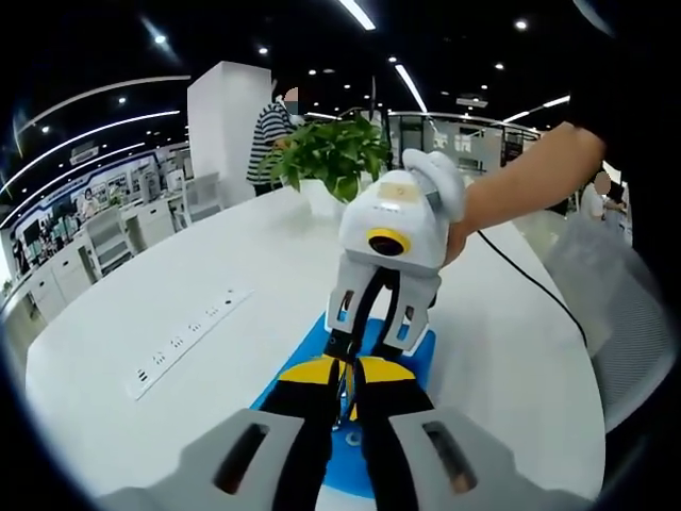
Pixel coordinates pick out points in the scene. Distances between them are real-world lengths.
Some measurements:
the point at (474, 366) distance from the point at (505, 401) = 6.3 centimetres
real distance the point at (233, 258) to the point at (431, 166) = 48.4 centimetres
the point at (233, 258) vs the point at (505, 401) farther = The point at (233, 258)
